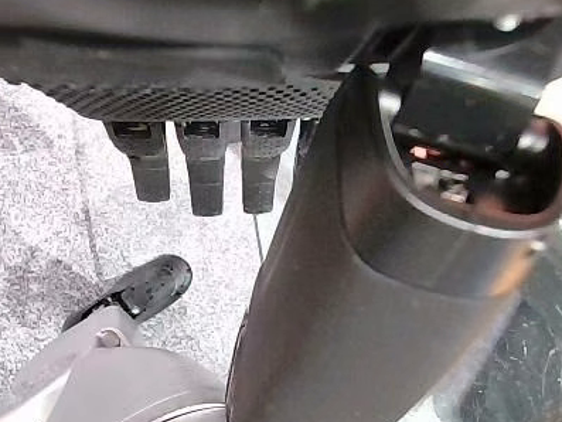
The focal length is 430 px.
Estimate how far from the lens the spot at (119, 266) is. 56.3cm or so.
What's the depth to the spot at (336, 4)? 4.9cm.
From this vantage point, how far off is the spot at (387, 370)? Its depth is about 6.7cm.
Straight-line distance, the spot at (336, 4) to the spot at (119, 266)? My estimate is 57.1cm.
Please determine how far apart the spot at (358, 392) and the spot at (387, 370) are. Somewhere around 0.8cm.
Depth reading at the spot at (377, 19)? 5.1cm, roughly.
